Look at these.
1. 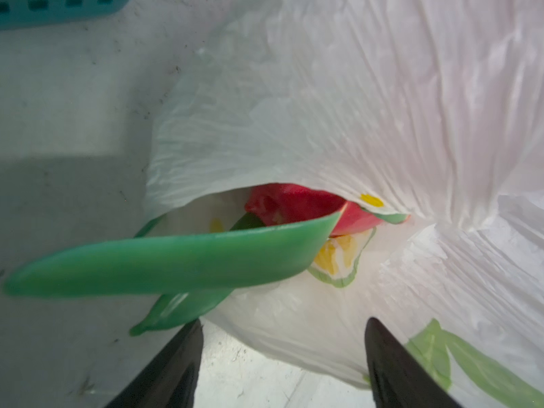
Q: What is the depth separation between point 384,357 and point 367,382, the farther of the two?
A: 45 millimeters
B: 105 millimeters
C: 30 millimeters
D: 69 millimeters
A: B
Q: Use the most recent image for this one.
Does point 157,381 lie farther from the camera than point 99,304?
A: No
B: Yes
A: A
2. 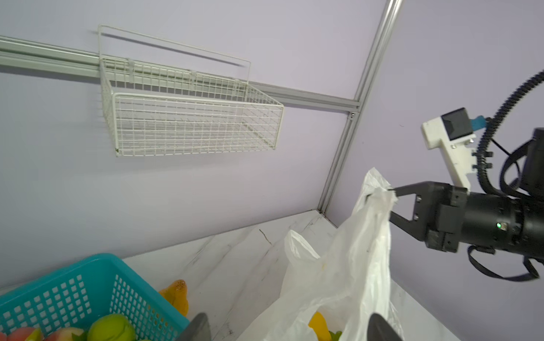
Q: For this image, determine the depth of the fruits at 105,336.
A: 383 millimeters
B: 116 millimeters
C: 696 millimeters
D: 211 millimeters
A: A
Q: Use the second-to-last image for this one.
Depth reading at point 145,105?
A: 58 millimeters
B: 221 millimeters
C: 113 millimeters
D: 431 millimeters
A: C
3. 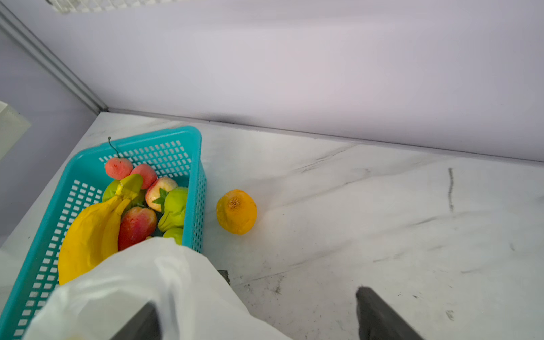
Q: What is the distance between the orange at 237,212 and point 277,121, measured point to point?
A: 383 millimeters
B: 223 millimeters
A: B
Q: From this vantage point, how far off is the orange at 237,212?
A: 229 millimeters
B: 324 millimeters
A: B
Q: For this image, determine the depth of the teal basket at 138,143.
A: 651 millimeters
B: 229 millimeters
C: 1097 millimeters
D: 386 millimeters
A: D
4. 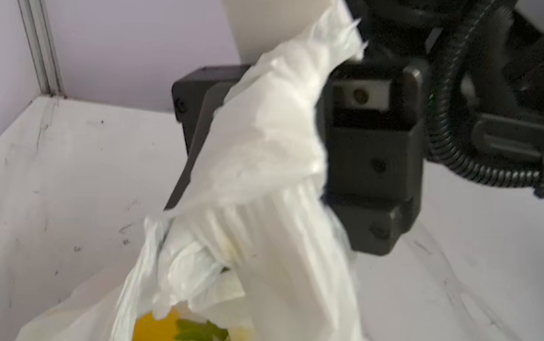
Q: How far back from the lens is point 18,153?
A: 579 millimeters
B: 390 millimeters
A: A
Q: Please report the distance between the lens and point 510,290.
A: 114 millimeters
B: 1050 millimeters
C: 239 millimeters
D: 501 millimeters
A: D
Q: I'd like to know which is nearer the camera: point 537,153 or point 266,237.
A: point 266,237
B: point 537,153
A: A
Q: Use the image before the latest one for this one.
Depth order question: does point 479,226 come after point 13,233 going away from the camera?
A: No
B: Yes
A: A
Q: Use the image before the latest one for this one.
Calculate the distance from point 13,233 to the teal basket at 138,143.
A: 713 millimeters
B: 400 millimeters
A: B
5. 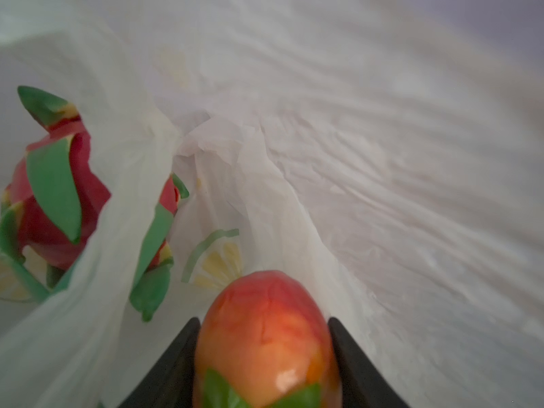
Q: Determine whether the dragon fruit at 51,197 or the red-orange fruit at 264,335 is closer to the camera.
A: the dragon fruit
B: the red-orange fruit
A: B
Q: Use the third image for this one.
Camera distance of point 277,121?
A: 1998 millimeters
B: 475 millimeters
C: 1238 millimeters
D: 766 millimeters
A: B
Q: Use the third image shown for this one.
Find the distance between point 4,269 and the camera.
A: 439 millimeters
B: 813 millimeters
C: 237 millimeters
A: A
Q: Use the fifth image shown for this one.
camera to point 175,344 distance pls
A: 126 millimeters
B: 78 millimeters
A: B
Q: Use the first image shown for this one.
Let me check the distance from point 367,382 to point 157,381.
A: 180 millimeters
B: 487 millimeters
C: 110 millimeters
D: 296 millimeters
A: A
